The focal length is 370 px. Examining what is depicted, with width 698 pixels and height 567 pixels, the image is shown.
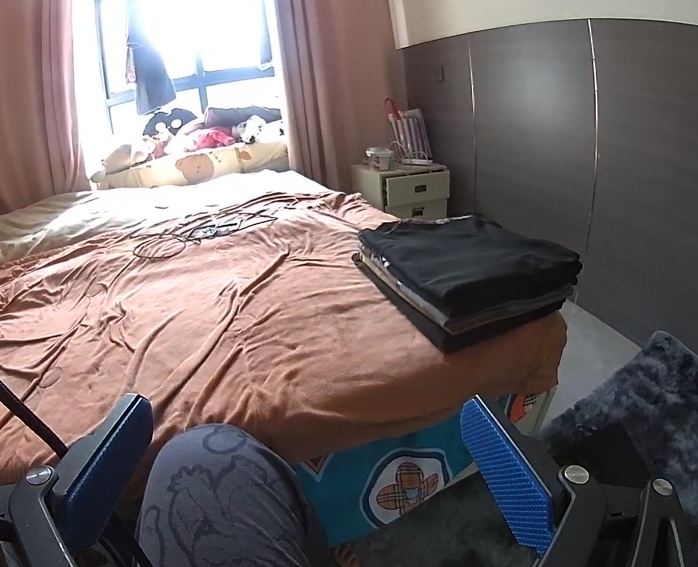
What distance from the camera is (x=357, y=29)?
2102 mm

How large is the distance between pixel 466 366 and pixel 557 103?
155.6 centimetres

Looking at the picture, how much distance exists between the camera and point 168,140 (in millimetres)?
2255

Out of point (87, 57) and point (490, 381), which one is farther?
point (87, 57)

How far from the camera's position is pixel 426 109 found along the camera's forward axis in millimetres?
2181

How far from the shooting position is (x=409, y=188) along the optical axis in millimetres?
2263

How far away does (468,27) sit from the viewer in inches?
65.09

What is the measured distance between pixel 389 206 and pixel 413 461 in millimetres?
1904

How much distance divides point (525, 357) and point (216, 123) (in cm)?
231.3

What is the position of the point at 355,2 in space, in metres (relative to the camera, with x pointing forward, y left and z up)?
(2.006, -0.101, 1.892)

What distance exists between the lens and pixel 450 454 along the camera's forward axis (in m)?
0.55

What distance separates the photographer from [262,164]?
7.363 ft

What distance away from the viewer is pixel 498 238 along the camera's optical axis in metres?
0.68

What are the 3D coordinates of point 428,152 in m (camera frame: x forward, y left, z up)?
(2.315, -0.534, 0.852)

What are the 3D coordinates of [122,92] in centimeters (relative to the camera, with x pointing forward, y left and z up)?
(221.3, 169.2, 149.9)

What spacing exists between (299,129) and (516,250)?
190.1 centimetres

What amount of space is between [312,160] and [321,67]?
617mm

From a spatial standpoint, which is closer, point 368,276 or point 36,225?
point 368,276

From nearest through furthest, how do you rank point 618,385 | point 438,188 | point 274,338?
point 274,338
point 618,385
point 438,188

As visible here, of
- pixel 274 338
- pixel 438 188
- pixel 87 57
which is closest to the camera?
pixel 274 338

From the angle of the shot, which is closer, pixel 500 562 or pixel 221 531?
pixel 221 531

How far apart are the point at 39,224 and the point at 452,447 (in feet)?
6.19

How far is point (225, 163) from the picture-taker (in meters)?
2.14
